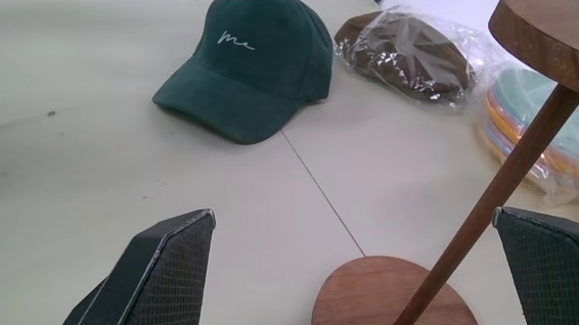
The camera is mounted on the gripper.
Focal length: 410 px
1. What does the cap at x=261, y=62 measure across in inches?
6.4 inches.
